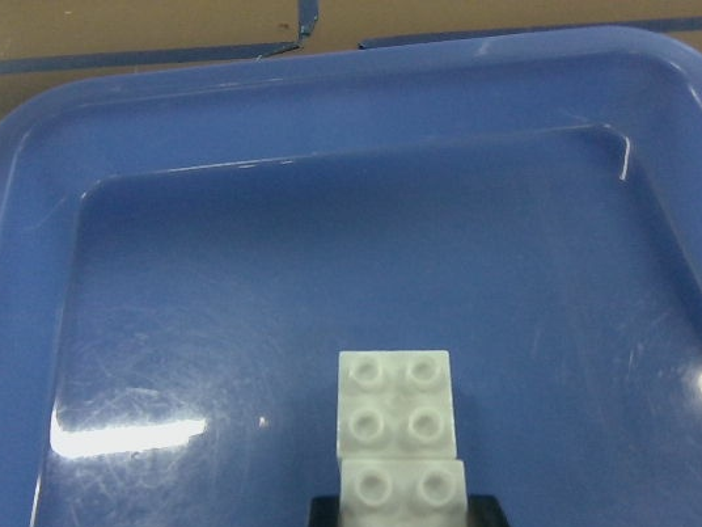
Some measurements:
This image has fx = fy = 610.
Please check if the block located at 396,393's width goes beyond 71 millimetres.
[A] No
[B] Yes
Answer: A
